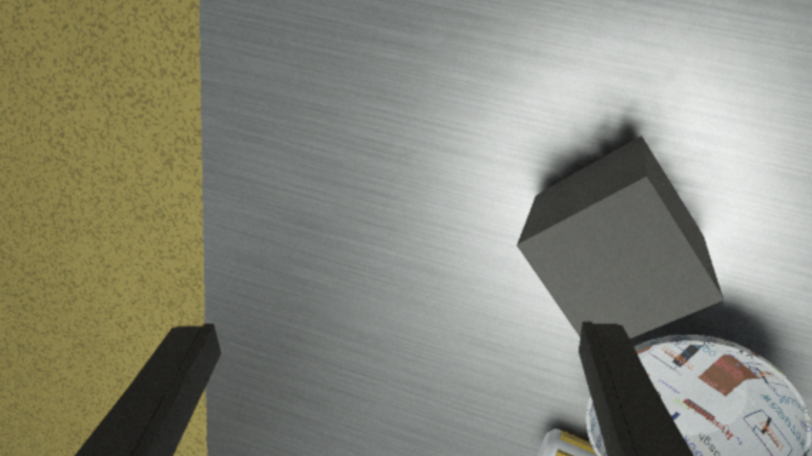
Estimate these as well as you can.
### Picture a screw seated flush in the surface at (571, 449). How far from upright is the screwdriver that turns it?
Around 68 degrees

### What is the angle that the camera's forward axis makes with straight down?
Around 31 degrees

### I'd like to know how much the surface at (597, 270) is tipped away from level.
Around 0 degrees

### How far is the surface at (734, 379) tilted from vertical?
Around 89 degrees

